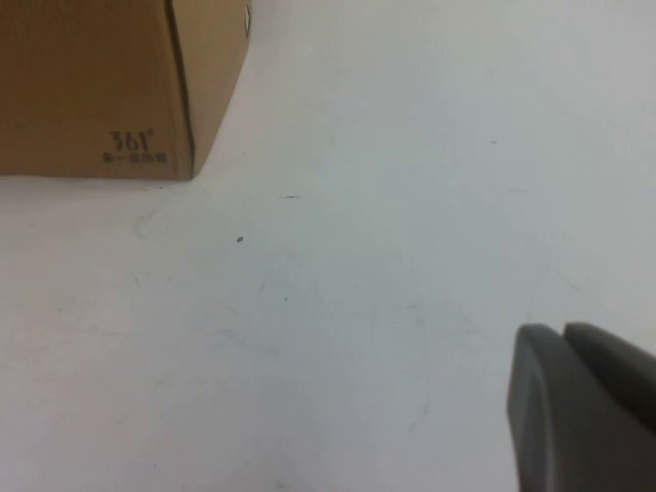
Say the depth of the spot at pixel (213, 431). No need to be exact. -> The z-distance from the camera to the spot at pixel (213, 431) is 10 in.
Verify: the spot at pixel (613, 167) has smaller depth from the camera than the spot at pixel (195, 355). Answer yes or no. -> No
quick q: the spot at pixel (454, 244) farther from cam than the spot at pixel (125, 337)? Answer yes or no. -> Yes
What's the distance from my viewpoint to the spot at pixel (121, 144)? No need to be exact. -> Along the camera's viewing axis, the spot at pixel (121, 144) is 14 in out.
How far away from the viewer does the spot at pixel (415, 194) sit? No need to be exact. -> The camera sees the spot at pixel (415, 194) at a depth of 14 in.
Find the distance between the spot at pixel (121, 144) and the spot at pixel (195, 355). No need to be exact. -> The vector from the spot at pixel (121, 144) to the spot at pixel (195, 355) has a length of 6 in.
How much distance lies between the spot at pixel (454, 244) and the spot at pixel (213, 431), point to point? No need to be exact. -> A straight line from the spot at pixel (454, 244) to the spot at pixel (213, 431) would be 6 in long.
